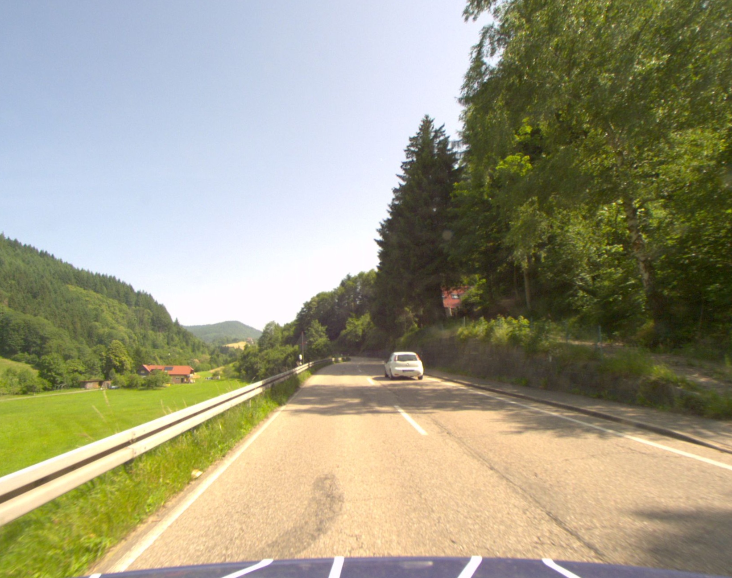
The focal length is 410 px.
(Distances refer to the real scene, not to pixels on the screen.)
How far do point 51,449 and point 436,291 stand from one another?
43948mm

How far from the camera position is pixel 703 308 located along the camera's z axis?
14.2 metres

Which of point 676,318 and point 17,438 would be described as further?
point 17,438

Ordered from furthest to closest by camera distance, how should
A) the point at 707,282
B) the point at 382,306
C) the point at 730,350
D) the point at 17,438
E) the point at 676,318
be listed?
the point at 382,306, the point at 17,438, the point at 676,318, the point at 707,282, the point at 730,350

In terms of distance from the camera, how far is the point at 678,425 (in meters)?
7.65

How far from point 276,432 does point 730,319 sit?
49.6 feet

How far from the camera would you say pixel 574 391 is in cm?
1208

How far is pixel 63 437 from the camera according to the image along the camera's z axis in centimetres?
4604

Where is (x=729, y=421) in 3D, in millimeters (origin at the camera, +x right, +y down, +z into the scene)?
(6502, 2422, 7446)

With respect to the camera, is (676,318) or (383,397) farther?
(676,318)

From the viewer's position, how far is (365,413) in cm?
1036

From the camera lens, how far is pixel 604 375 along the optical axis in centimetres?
1117

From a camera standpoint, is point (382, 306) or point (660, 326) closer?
point (660, 326)

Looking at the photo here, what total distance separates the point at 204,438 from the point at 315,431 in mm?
2355

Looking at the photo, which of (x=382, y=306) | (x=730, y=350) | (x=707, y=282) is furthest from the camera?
(x=382, y=306)

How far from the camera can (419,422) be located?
882 cm

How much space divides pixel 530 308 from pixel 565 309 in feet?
15.1

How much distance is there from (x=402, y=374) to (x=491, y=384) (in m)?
4.19

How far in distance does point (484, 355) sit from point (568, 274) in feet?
28.1

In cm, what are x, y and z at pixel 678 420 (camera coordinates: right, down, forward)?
(603, 259, 798)

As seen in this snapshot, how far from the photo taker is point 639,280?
61.7 feet

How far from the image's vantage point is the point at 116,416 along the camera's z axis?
62.1 metres

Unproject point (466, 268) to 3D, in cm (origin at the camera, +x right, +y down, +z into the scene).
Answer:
(890, -163, 3811)
